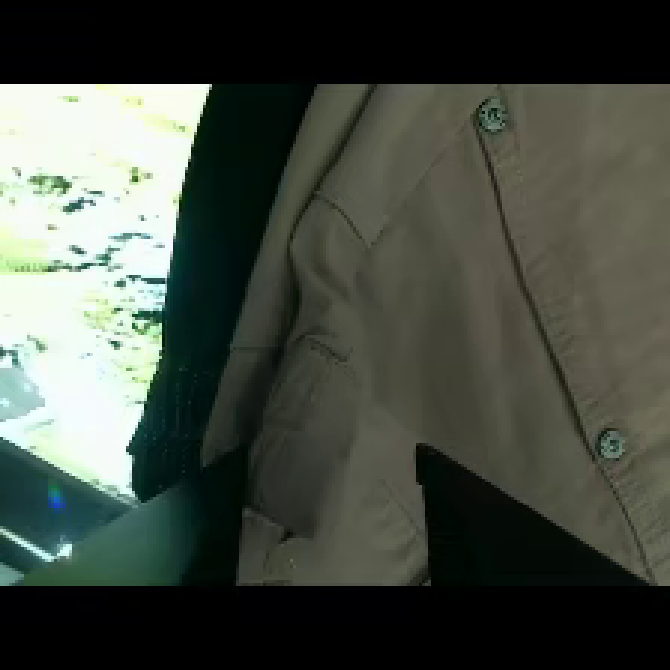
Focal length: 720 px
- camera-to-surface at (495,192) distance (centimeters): 20.0
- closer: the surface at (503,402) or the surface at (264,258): surface at (264,258)
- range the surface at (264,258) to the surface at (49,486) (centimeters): 8.6
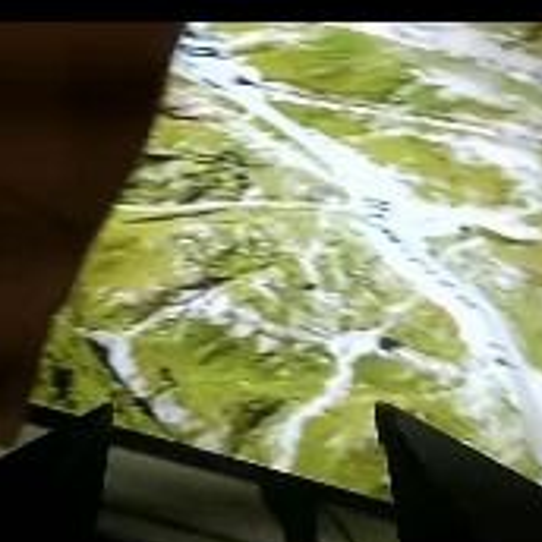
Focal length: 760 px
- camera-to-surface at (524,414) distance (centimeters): 26.8
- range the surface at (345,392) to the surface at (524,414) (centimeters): 6.5
